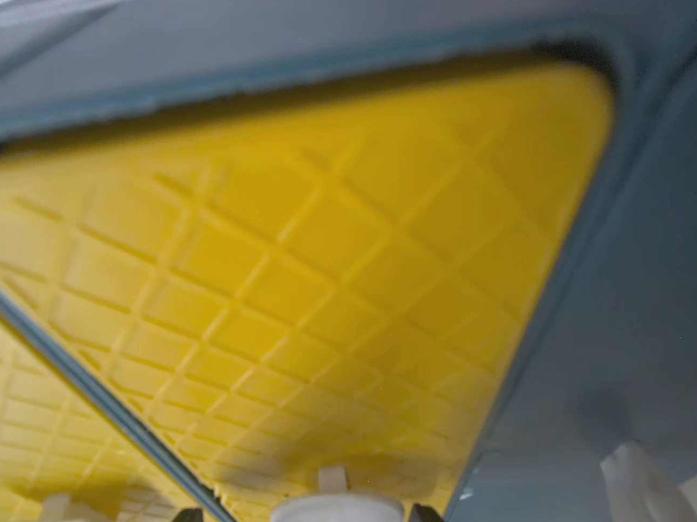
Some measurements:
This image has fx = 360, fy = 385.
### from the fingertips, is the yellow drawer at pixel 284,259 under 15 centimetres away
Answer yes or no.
yes

